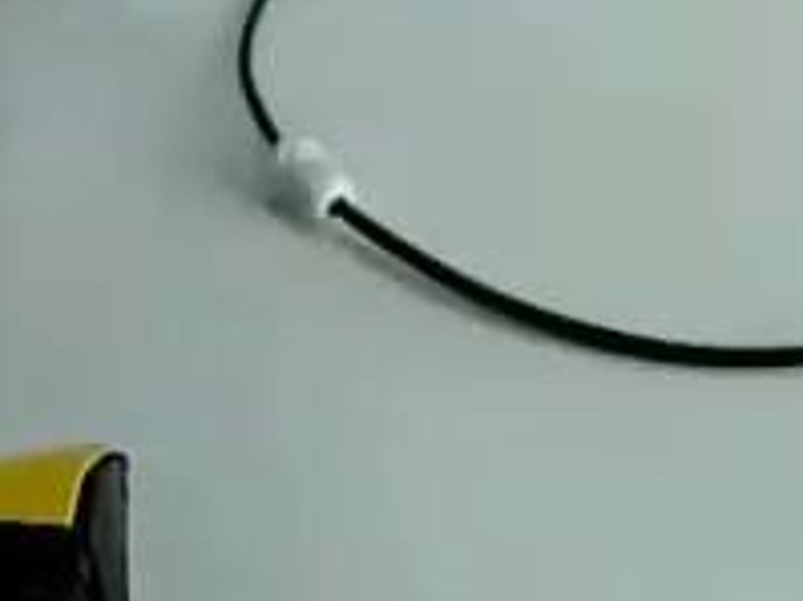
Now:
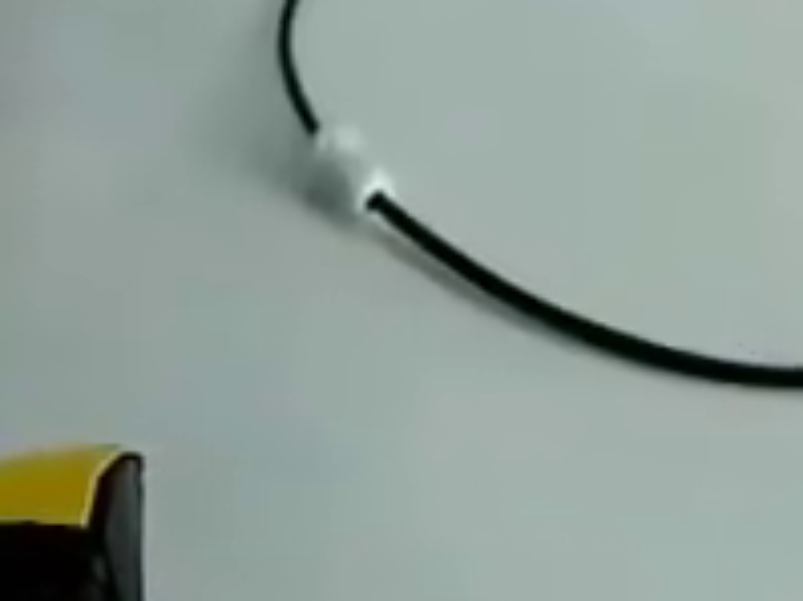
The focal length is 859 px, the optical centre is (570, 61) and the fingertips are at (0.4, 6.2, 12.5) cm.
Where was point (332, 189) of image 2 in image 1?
[293, 196]
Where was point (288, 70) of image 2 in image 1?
[249, 87]
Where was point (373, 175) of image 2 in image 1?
[333, 181]
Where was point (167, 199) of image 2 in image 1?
[134, 213]
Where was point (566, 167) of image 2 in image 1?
[523, 169]
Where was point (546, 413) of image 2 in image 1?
[513, 403]
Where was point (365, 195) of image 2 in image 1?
[326, 201]
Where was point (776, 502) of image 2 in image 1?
[741, 481]
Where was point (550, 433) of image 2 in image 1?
[518, 422]
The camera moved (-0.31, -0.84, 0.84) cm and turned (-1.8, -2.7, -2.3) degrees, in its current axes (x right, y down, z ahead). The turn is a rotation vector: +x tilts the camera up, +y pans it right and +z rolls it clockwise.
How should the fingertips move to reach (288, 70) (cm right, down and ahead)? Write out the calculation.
In image 1: (249, 87)
Lens distortion: small
Without the rotation = (249, 87) rotated by (1.8, 2.7, 2.3) degrees = (294, 48)
Parallax in y = 48 - 70 = -22 px
Pixels from centre = 48 - 61 = -13 px
Depth = (focal length * move down - pixels from centre * move ahead) / parallax = (859 * (-0.84) - (-13) * 0.84) / (-22) = (-721.56 - (-10.92)) / (-22) = -710.64 / (-22) = 32.3 cm
Right of the camera: about -11.0 cm
Down from the camera: about 0.4 cm
Offset = (right, down, depth) - fingertips = (-11.0, 0.4, 32.3) - (0.4, 6.2, 12.5) = (-11.4, -5.8, 19.8) cm
Between the fingers? no
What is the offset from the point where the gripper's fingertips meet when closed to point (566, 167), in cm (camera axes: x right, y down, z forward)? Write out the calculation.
In image 1: (523, 169)
Lens distortion: small
Without the rotation = (523, 169) rotated by (1.8, 2.7, 2.3) degrees = (560, 140)
Parallax in y = 140 - 167 = -27 px
Pixels from centre = 140 - 61 = 79 px
Depth = (focal length * move down - pixels from centre * move ahead) / parallax = (859 * (-0.84) - 79 * 0.84) / (-27) = (-721.56 - 66.36) / (-27) = -787.92 / (-27) = 29.2 cm
Right of the camera = (x - centre x) * depth / focal length = (566 - 570) * 29.2 / 859 = -0.1 cm
Down from the camera = (y - centre y) * depth / focal length = (167 - 61) * 29.2 / 859 = 3.6 cm
Offset = (right, down, depth) - fingertips = (-0.1, 3.6, 29.2) - (0.4, 6.2, 12.5) = (-0.5, -2.6, 16.7) cm
Between the fingers? no
